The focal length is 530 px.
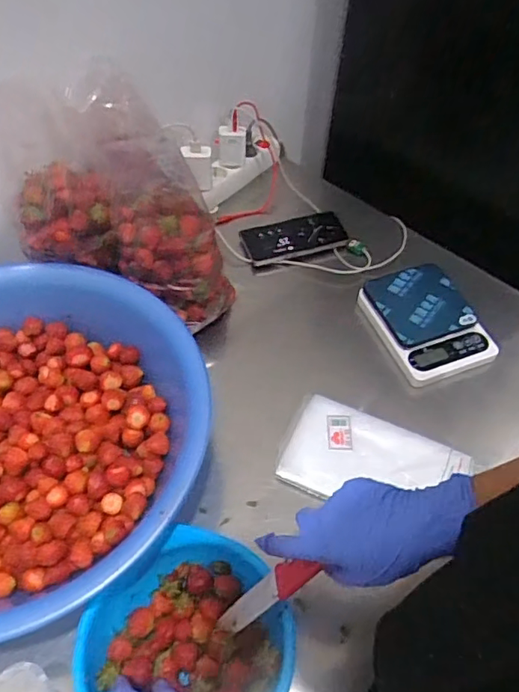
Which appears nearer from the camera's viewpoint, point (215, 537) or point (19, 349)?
point (215, 537)

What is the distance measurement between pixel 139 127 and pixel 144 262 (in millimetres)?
177

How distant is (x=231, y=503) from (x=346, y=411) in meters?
0.183

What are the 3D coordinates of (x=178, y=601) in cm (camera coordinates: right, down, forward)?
(-7.9, 24.9, 51.5)

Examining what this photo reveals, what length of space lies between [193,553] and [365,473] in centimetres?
21.9

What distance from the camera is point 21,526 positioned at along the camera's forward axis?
21.32 inches

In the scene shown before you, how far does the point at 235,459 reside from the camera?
0.671 meters

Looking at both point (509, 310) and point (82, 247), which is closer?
point (82, 247)

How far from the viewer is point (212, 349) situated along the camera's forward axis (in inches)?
29.96

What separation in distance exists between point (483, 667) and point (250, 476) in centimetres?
33.0

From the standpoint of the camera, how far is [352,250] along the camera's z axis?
2.835 ft

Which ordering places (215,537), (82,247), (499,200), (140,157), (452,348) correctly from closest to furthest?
1. (215,537)
2. (140,157)
3. (82,247)
4. (452,348)
5. (499,200)

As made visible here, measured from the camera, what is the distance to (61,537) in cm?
53.6

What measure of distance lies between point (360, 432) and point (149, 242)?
13.74 inches

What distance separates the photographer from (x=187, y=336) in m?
0.610

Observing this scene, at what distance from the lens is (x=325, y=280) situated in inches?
33.17

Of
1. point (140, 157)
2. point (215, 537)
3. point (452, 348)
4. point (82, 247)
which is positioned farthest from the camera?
point (452, 348)

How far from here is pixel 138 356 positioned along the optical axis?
670 mm

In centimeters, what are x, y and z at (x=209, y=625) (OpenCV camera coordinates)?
(-4.6, 26.1, 49.2)

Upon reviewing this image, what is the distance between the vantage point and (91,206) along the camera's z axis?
634mm

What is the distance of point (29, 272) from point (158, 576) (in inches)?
15.50

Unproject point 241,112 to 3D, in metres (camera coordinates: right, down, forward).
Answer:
(-0.028, -0.374, 0.866)
